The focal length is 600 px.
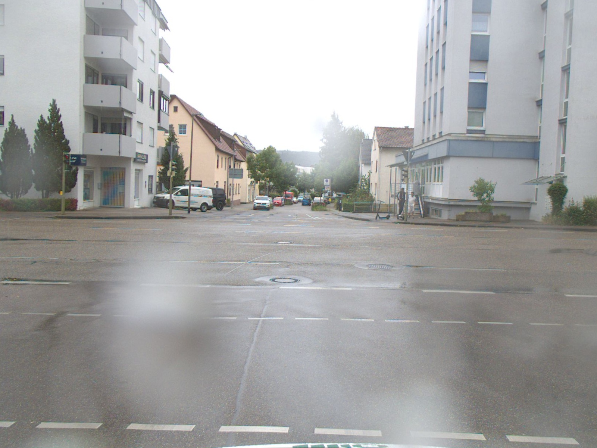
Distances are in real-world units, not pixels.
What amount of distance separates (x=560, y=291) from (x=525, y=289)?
725 millimetres

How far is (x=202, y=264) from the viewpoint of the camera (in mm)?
15712

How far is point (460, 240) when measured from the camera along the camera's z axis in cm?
2287

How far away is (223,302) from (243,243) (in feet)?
33.2

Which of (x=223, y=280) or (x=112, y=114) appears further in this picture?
(x=112, y=114)

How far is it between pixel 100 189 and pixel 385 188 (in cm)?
4226

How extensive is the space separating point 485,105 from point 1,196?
29.3 metres

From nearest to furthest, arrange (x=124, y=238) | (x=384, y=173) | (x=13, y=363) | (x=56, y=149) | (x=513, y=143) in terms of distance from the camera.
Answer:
(x=13, y=363), (x=124, y=238), (x=56, y=149), (x=513, y=143), (x=384, y=173)

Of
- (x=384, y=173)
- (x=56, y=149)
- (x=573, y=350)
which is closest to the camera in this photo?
(x=573, y=350)

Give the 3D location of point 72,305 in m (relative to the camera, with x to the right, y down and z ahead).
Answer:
(-3.77, 1.30, 10.14)

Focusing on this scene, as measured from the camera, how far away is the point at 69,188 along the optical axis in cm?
3362

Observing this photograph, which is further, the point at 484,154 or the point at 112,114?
the point at 112,114

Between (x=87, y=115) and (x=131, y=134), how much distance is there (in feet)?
11.7

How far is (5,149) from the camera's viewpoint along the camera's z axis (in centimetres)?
3227

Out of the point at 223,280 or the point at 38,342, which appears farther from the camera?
the point at 223,280

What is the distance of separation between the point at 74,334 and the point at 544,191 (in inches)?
1282

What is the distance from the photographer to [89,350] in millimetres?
7152

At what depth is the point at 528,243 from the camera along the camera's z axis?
2233 centimetres

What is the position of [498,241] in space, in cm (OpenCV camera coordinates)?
(765, 63, 2295)

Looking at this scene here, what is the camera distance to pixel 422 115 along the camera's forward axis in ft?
155

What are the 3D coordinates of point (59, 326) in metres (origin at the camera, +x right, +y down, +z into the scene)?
(-3.36, 1.37, 8.53)

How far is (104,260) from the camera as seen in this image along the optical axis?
53.1 ft

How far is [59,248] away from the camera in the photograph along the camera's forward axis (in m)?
18.6
